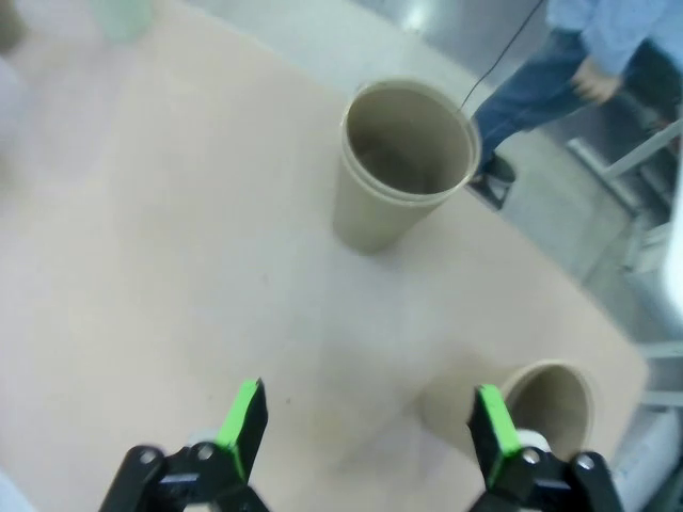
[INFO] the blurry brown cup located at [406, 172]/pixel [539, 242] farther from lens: pixel [539, 242]
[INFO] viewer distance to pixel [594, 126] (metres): 1.541
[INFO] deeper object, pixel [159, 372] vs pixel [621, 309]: pixel [621, 309]
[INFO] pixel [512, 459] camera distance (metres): 0.083
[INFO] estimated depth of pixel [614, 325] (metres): 0.379
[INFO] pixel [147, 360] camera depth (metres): 0.321
